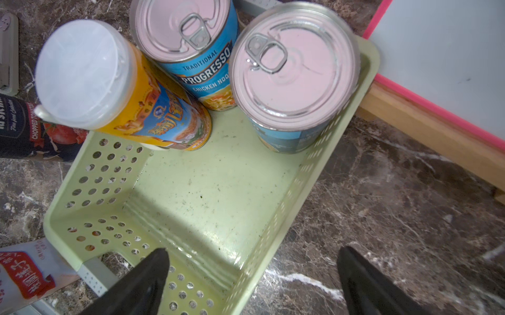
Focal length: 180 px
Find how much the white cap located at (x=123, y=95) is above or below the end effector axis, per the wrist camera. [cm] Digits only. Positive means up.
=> 7.1
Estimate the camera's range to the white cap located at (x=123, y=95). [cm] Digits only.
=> 11.1
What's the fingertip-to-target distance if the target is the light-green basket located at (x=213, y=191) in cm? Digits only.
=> 15.1
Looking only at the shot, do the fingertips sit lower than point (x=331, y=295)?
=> no
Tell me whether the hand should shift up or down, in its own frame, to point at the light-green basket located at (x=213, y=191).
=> down
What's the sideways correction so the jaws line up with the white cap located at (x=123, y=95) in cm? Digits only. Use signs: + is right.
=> -8.1
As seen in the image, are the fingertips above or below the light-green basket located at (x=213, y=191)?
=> below
